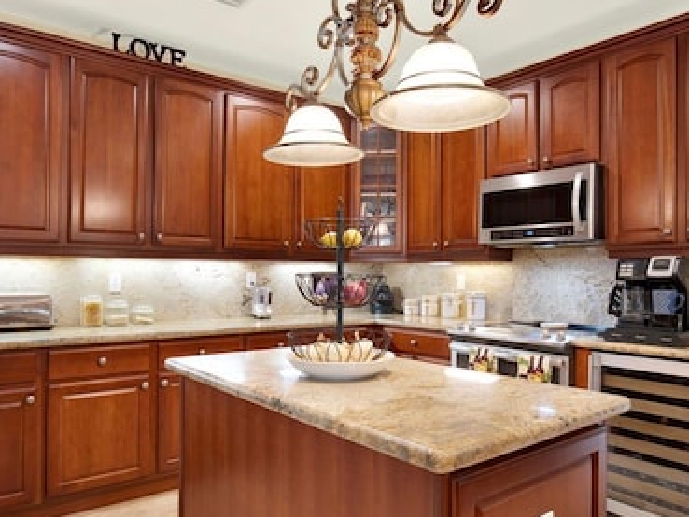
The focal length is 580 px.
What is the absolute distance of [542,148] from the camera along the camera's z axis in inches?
142

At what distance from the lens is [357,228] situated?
199 centimetres

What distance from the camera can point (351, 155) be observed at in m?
1.90

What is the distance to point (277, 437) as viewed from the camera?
152 cm

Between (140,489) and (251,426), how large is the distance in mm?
1972

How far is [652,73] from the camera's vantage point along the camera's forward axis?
10.1 ft

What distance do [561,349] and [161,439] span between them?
2.24 m

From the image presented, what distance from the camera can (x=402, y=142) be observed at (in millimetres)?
4464

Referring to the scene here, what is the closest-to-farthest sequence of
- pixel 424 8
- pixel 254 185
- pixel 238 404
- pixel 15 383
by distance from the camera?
pixel 238 404, pixel 15 383, pixel 424 8, pixel 254 185

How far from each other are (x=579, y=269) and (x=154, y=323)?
9.03 ft

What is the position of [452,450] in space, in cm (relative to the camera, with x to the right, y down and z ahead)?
(20, 35, 104)

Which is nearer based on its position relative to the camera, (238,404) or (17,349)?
(238,404)

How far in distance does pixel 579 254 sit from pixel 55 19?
344 cm

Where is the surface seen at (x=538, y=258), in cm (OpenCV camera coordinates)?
(132, 1, 395)

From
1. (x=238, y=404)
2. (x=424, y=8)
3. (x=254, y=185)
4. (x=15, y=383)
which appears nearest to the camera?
(x=238, y=404)

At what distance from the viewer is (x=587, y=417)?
1.31 metres

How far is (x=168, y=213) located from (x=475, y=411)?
2.78 meters

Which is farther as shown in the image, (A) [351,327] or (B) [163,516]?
(A) [351,327]

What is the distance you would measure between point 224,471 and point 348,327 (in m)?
2.39

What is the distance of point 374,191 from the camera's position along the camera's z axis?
451 cm

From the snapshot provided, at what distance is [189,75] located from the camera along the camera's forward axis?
12.3 feet

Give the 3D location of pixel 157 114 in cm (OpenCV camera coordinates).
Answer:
(-114, -87, 362)
